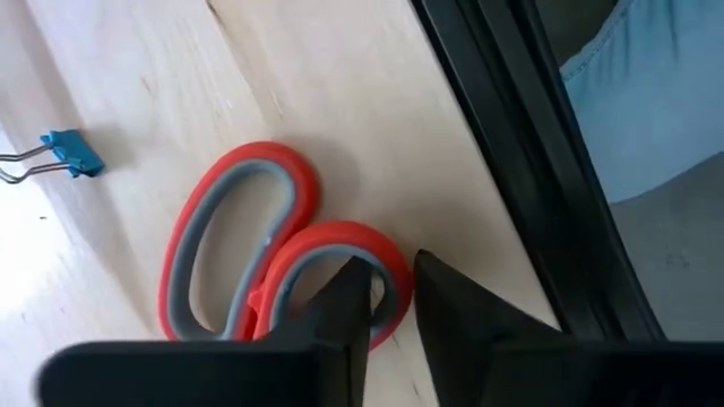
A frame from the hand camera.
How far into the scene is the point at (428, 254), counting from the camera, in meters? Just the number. 0.10
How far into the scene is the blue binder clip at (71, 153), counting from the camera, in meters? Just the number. 0.11
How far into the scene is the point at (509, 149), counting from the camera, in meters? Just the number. 0.10
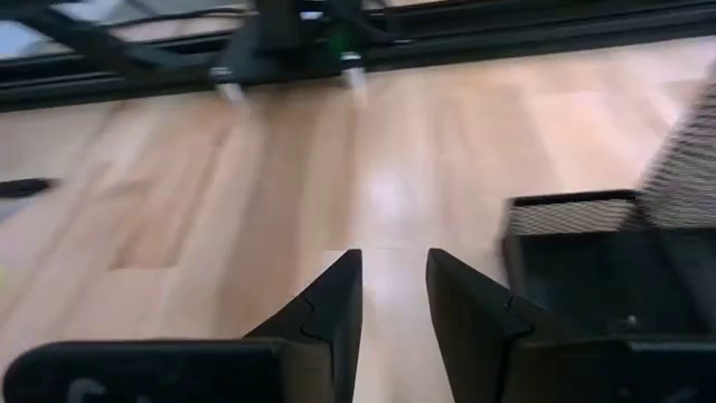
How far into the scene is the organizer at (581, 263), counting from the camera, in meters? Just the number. 0.17
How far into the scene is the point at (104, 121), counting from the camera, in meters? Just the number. 0.31
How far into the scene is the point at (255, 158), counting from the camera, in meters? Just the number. 0.25
